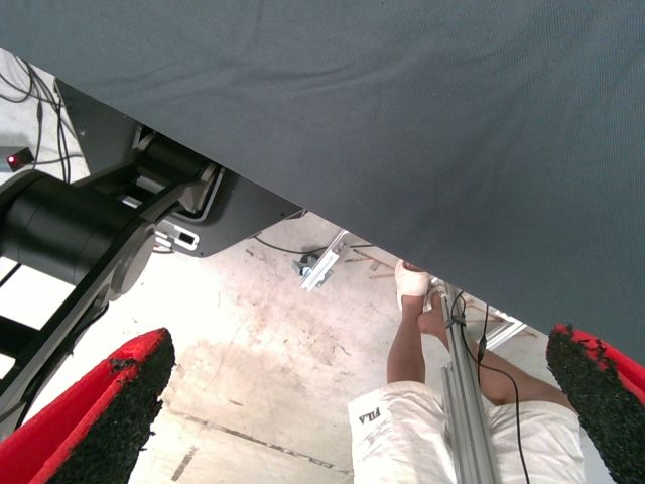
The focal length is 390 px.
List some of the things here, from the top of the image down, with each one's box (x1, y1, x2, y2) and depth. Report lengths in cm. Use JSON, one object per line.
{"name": "black box with red light", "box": [0, 147, 34, 172], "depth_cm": 108.4}
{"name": "white shorts", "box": [349, 381, 585, 484], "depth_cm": 82.2}

